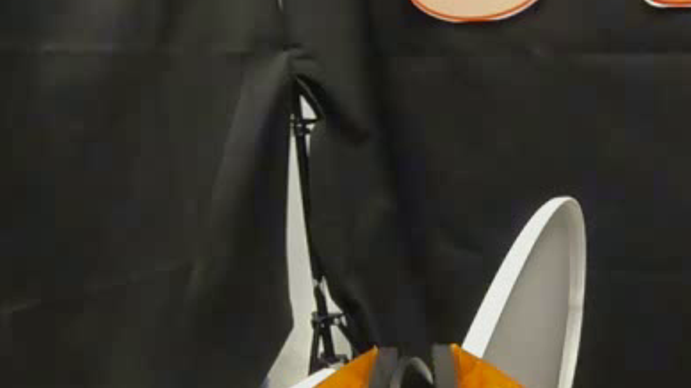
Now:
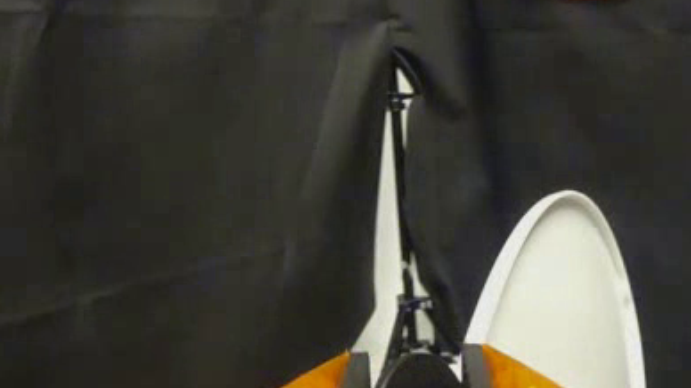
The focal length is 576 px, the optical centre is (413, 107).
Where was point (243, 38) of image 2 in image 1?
[145, 68]
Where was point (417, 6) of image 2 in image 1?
[318, 34]
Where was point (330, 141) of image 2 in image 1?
[234, 165]
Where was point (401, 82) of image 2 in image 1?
[304, 108]
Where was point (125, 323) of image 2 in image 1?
[46, 335]
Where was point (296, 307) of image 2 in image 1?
[209, 320]
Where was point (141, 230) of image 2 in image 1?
[55, 248]
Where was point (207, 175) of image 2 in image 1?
[115, 197]
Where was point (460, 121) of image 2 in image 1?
[364, 145]
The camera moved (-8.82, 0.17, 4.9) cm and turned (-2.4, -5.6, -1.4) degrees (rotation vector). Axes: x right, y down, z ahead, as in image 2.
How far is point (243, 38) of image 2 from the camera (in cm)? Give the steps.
In image 1: (145, 68)
Lens distortion: too large to triangulate
Depth ≈ 87.0 cm
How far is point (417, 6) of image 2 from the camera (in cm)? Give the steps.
In image 1: (318, 34)
Lens distortion: too large to triangulate
Depth ≈ 112.0 cm
